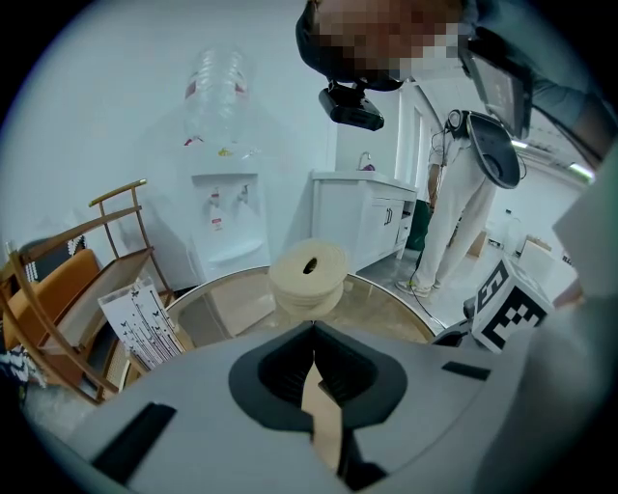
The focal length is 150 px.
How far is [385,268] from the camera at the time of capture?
1.352 m

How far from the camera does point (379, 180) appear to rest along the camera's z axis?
0.728 metres

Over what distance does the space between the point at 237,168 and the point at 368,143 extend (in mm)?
1537

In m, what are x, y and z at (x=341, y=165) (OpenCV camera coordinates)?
(0.290, -0.757, 1.216)

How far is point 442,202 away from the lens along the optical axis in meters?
0.731

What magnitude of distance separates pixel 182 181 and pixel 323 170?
3.228 ft

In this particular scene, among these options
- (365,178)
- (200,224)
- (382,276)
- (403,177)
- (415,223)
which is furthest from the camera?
(403,177)

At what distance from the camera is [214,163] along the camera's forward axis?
1.267 feet

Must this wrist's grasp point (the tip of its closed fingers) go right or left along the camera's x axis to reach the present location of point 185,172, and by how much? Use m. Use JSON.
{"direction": "left", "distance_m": 0.383}

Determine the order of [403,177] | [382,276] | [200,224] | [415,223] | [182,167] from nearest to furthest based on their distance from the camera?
1. [182,167]
2. [200,224]
3. [382,276]
4. [415,223]
5. [403,177]

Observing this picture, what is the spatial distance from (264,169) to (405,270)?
1.538 m

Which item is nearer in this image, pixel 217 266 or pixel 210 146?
pixel 210 146

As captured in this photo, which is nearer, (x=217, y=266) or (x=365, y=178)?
(x=217, y=266)

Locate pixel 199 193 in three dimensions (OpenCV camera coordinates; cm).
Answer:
(-35.7, -17.7, 39.1)

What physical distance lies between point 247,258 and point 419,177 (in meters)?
3.500

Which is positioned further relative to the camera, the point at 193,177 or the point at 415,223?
the point at 415,223

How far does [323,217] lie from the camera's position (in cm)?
107.9

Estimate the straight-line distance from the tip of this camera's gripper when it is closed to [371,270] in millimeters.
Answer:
1349

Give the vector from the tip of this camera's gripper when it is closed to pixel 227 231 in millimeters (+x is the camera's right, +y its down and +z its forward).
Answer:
(-324, -118, 405)

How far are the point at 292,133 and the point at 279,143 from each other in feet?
0.401

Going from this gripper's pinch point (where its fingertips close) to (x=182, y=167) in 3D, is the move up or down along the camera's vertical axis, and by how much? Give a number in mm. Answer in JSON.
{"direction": "up", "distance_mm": 296}

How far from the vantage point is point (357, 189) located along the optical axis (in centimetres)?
77.9

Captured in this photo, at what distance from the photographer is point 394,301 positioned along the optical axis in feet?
1.018

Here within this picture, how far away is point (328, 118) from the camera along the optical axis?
0.926 meters

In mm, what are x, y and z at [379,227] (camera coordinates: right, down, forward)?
(493, -145, 958)

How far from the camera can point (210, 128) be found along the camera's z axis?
0.373m

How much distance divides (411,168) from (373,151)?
1.354 m
